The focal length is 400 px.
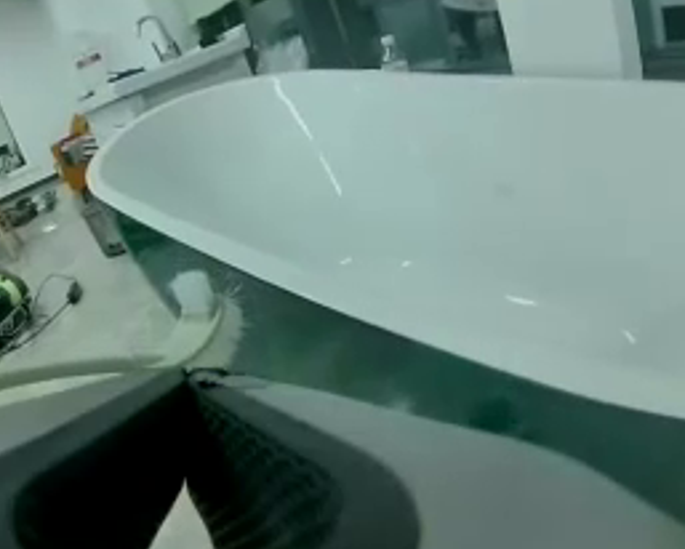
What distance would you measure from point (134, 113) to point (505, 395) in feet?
3.676

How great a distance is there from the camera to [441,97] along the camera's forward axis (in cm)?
78.5

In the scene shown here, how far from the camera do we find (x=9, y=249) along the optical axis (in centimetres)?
219.7

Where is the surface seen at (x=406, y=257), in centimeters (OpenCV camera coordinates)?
(14.4, -3.7, 96.4)

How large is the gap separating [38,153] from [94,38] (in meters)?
2.616

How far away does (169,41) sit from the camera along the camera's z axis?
1.352 m

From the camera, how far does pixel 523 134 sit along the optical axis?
71.0 cm

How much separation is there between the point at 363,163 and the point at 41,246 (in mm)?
2390

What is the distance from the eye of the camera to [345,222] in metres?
0.995

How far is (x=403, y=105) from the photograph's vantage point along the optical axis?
84.1 cm

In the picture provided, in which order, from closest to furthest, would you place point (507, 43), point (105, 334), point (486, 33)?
point (507, 43) → point (486, 33) → point (105, 334)

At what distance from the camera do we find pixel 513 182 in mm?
761

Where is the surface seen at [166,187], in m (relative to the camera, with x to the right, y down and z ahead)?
(-0.382, -0.185, 0.823)

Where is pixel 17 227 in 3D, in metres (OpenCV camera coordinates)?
(-2.847, -0.288, 2.811)

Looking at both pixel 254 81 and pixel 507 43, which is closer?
pixel 507 43

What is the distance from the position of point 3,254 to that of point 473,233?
2.974 metres

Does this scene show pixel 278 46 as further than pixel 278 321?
Yes

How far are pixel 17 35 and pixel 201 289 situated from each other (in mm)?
5230

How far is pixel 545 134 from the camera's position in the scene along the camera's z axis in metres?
0.684

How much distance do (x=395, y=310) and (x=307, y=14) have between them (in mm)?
1264

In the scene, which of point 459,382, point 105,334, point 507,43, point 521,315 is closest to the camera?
point 459,382

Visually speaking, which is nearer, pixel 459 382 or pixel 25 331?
pixel 459 382

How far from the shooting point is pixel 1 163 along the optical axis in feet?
11.814
